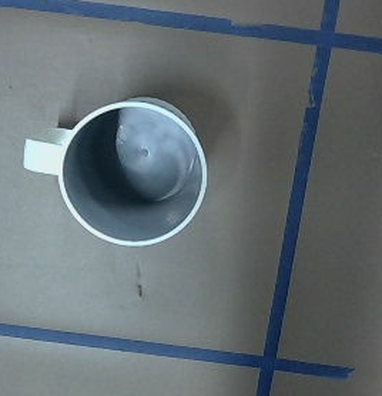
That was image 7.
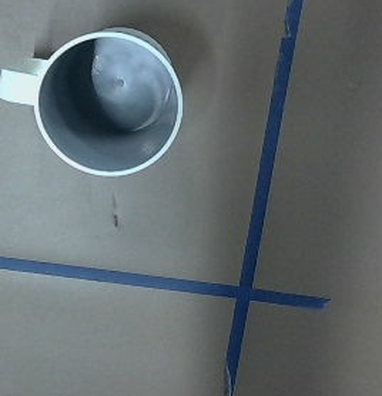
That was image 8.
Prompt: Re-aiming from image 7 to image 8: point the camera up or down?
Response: down

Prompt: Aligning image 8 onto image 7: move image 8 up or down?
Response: down

